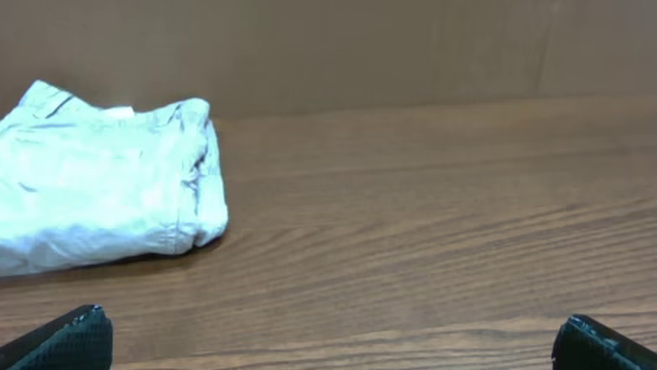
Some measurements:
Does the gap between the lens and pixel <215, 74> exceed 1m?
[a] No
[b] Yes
a
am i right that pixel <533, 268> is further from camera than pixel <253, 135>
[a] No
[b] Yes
a
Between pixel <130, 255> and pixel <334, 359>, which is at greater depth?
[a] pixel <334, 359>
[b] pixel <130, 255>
b
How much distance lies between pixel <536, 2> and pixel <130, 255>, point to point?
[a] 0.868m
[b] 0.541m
b
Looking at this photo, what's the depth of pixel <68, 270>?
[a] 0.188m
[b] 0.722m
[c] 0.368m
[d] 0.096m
c
